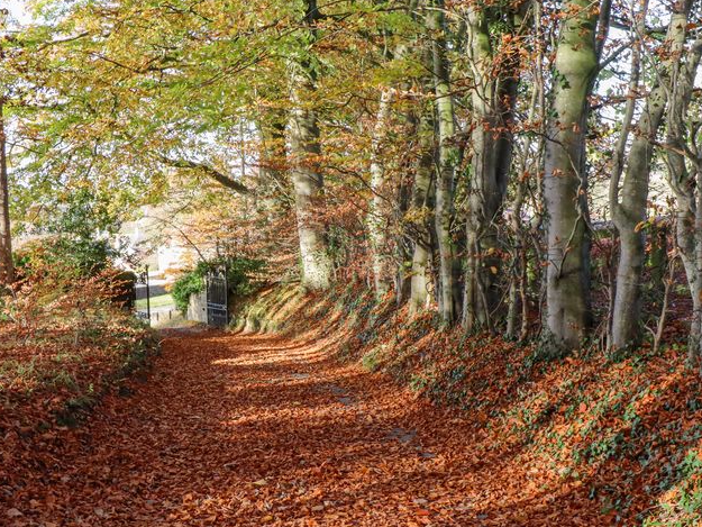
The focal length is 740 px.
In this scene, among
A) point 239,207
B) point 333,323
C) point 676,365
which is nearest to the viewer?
point 676,365

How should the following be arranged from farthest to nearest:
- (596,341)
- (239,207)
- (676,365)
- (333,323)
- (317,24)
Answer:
1. (239,207)
2. (333,323)
3. (317,24)
4. (596,341)
5. (676,365)

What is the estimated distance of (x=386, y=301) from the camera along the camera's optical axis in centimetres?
1532

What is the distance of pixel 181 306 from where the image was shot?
30407 mm

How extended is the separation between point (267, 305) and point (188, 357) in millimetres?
8007

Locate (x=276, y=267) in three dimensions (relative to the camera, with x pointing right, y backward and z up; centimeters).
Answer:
(-250, -2478, -15)

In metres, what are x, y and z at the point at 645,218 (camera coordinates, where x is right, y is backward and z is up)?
(2.75, -7.20, 0.42)

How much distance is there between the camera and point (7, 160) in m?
16.5

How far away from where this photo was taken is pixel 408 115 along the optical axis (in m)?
12.7

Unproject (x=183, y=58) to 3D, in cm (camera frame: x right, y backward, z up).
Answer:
(-262, -1153, 319)

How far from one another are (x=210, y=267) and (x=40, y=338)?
16426 mm

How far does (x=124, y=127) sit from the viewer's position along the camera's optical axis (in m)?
12.8

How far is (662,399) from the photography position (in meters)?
6.20

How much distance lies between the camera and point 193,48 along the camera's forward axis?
11.3m

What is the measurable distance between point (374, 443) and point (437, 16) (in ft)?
20.2

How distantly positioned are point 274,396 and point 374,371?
84.6 inches

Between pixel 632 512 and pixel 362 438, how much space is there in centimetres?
364

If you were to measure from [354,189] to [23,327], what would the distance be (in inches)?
270

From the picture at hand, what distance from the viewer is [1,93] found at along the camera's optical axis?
38.2ft

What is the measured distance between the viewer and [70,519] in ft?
18.0

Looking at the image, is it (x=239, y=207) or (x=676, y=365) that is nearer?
(x=676, y=365)

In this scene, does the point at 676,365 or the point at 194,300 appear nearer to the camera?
the point at 676,365

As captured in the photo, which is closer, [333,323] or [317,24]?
[317,24]
